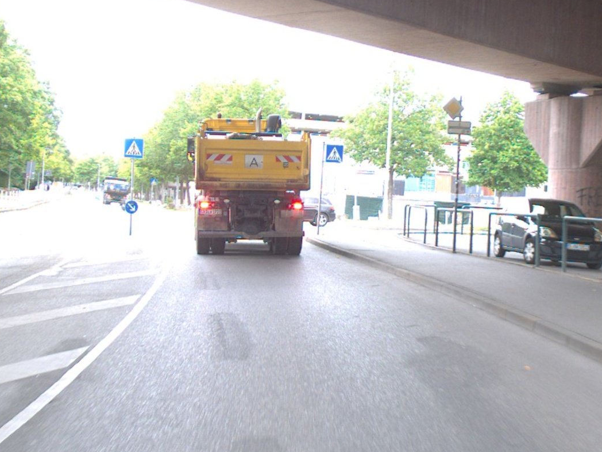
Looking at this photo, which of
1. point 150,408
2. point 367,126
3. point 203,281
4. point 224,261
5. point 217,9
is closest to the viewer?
point 150,408

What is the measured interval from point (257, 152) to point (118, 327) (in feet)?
34.3

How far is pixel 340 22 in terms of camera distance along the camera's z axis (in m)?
22.1

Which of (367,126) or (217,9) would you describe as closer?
(217,9)

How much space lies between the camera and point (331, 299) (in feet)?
43.5

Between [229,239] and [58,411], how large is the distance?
1508 centimetres

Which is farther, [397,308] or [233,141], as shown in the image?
[233,141]

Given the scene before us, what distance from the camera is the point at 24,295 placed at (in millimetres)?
13492

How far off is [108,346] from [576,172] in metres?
20.5

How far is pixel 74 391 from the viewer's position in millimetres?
7351

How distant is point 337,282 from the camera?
15695mm

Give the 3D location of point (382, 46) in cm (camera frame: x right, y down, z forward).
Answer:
(226, -471, 2542)

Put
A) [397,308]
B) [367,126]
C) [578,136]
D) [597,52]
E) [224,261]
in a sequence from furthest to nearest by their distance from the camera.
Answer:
[367,126] → [578,136] → [597,52] → [224,261] → [397,308]

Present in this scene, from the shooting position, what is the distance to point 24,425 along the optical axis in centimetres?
634

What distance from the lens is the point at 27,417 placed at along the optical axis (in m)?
6.55

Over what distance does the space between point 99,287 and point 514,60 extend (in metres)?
14.2

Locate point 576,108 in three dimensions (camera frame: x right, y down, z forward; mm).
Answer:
(8177, -3327, 26922)

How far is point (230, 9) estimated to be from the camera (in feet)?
72.9

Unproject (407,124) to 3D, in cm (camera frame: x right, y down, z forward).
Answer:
(711, -644, 6141)

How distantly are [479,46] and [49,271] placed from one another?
470 inches

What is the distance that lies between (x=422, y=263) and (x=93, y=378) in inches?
456

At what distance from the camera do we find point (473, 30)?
2270 centimetres

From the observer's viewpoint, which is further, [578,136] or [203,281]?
[578,136]
